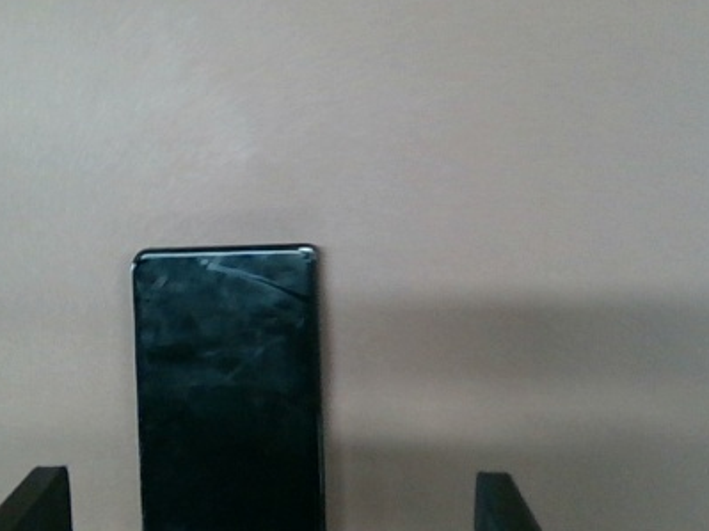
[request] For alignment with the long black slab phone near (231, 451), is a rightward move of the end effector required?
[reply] No
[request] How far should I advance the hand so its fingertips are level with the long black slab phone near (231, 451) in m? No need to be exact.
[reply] 0.09
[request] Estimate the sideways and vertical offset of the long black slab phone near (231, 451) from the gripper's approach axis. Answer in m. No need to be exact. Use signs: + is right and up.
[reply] -0.02, -0.03
